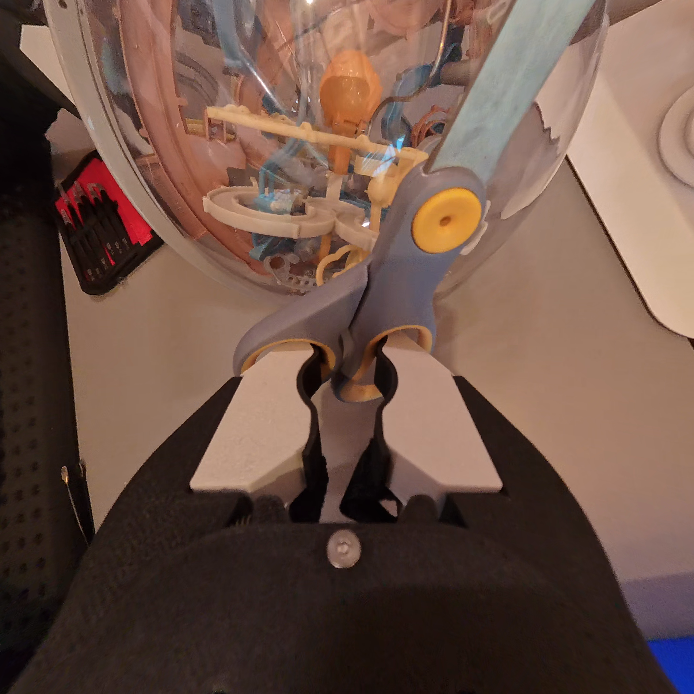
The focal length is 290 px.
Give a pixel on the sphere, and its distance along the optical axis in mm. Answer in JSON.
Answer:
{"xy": [262, 109], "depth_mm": 110}

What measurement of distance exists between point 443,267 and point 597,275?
175mm

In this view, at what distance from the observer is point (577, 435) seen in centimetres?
18.5

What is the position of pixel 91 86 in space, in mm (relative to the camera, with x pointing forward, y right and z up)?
(102, -89, 91)

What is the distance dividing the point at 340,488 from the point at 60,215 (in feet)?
1.443

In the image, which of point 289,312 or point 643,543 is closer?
point 289,312

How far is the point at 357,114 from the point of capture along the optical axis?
0.327ft

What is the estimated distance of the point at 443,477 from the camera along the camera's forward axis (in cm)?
6.5

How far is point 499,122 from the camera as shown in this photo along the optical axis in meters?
0.064

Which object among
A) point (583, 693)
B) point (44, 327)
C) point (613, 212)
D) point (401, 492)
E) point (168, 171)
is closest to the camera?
point (583, 693)

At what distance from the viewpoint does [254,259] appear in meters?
0.139

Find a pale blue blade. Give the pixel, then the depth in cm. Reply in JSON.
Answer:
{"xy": [509, 82], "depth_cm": 6.0}

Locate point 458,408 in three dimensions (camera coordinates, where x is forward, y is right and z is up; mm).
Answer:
(82, 31, -17)

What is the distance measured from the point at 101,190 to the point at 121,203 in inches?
1.46

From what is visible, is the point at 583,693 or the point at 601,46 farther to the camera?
the point at 601,46

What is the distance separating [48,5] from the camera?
0.289 ft

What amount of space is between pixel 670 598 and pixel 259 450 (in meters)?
0.249

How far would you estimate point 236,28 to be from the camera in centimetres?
9.8

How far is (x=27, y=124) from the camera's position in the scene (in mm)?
330
